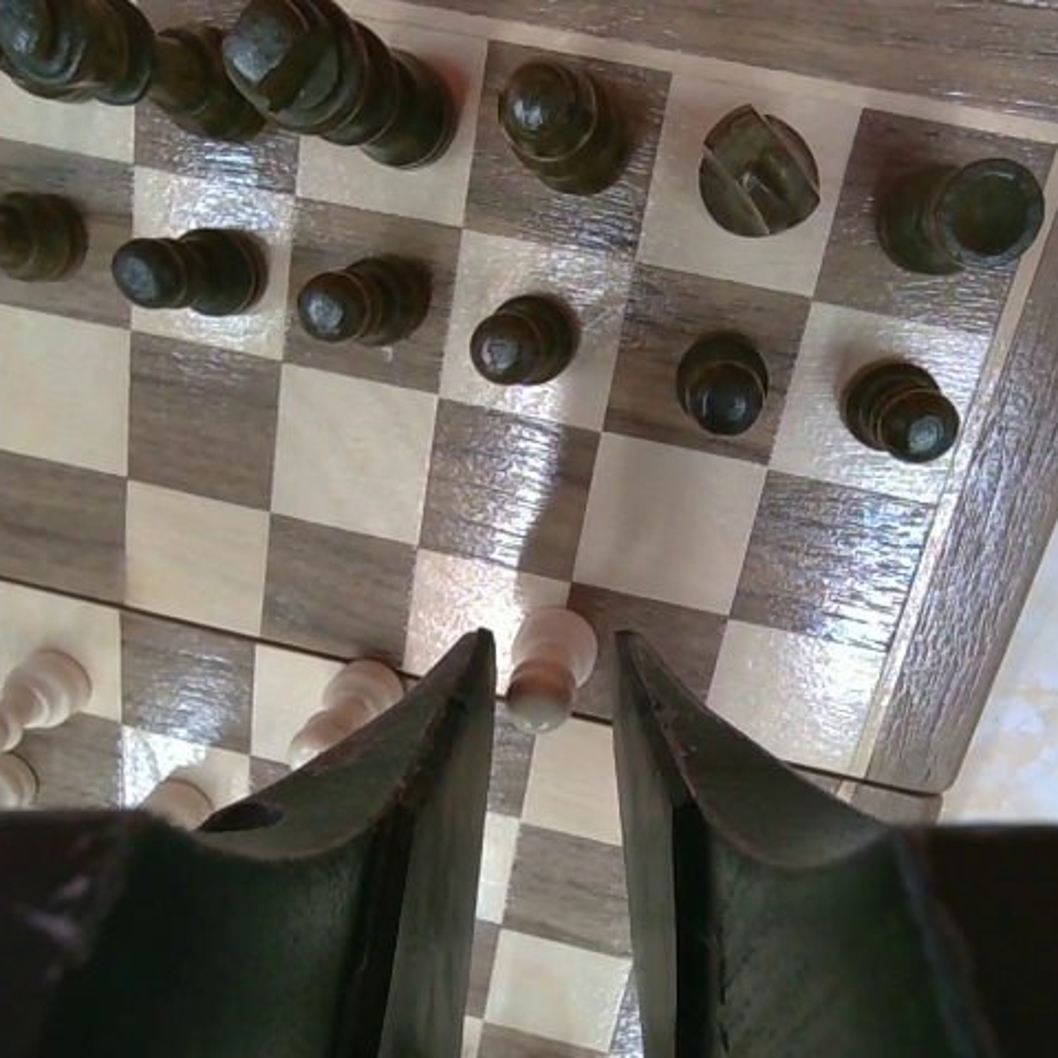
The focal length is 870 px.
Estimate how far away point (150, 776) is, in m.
0.195
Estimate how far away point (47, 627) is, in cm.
18.6
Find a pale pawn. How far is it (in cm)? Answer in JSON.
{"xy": [49, 688], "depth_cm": 18.1}
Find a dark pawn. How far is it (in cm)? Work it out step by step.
Position in the image: (210, 274)
Opposite edges: (189, 234), (189, 307)
Size in the image = 307 - 234 = 73 px
Actual size ≈ 1.3 cm
Distance = focal length × actual size / size in the image = 870 × 1.3 / 73 = 15.5 cm
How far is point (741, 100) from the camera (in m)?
0.137
